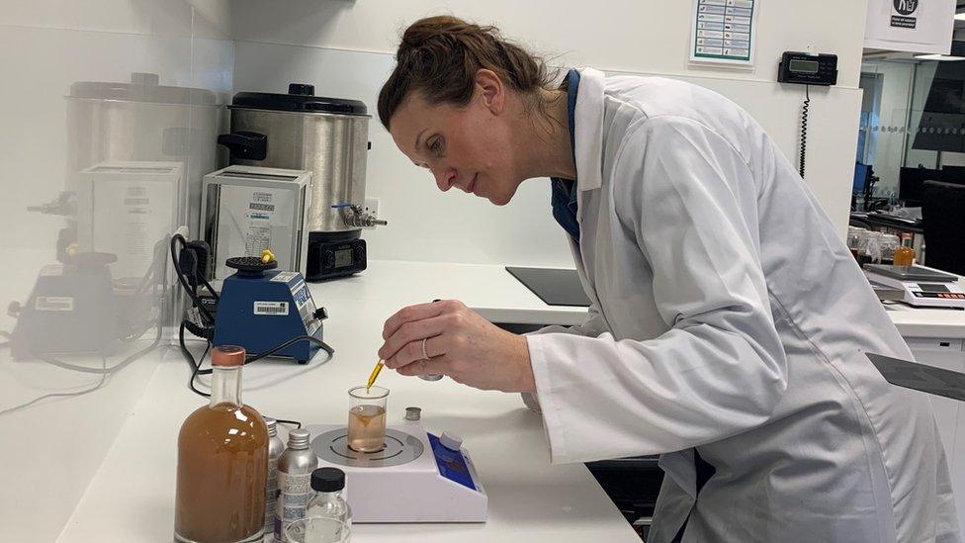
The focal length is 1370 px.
Along the viewing direction, how far away is the glass bottle with brown liquid seen at (221, 463)? Roughly is fine. Reply in plain English. Maybe 1.6 meters.
Which lies at a shorter distance from the camera: the stainless steel urn or the digital scale seen at (405, 475)? Reply in plain English. the digital scale
Which is further into the scene, the round metal stirrer plate or the black urn lid seen at (299, 101)? Reply in plain English. I'd go with the black urn lid.
Between the spot at (453, 168) and the spot at (1, 359), which is at greater depth? Reply in plain English. The spot at (453, 168).
How far is the spot at (923, 462) from me, looking through this camera? Roughly is fine. Reply in plain English. About 2.0 meters from the camera.
Give the 3D distance separating the round metal stirrer plate seen at (357, 459) and the stainless steel urn seen at (316, 152). Roughly is fine. Reply in plain English. Estimated: 1.5 meters.
what is distance of the spot at (912, 435) to the camera
Roughly is fine. Reply in plain English. It's roughly 2.0 meters from the lens.
